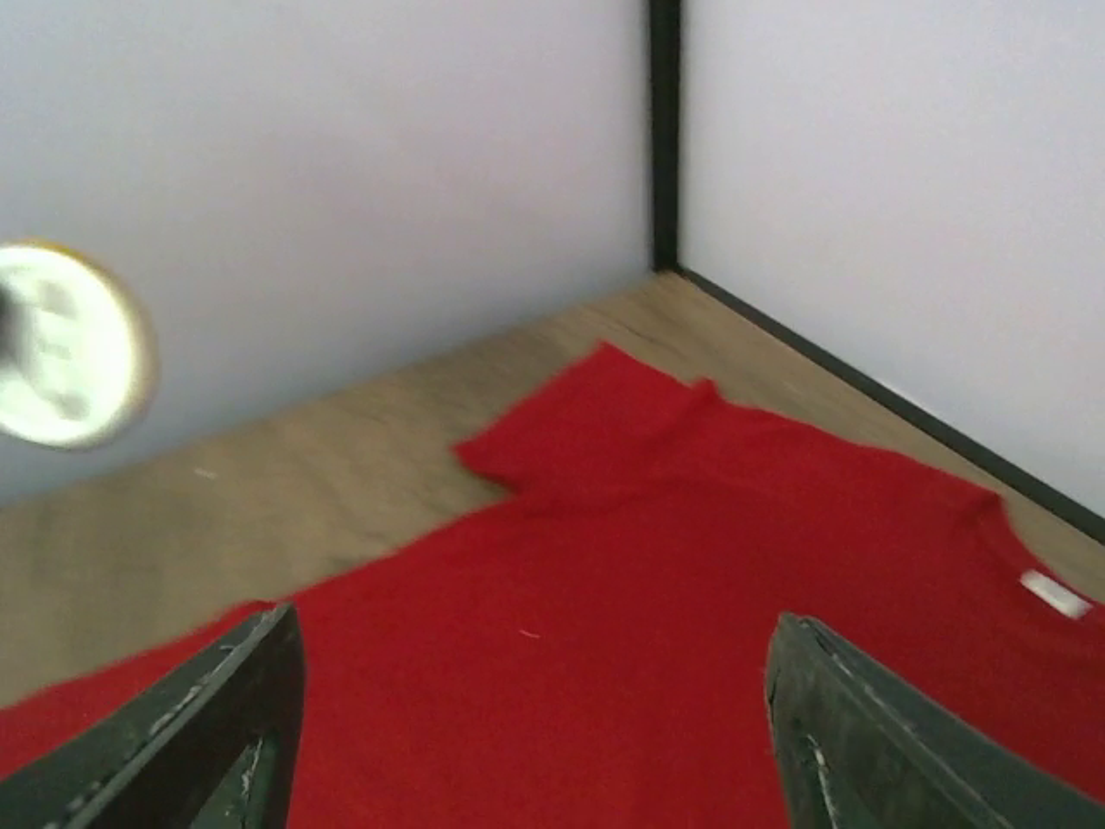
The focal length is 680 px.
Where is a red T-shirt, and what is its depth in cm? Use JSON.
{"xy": [549, 665], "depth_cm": 38.4}
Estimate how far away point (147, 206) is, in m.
0.54
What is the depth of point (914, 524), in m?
0.43
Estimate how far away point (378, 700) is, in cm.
37.8
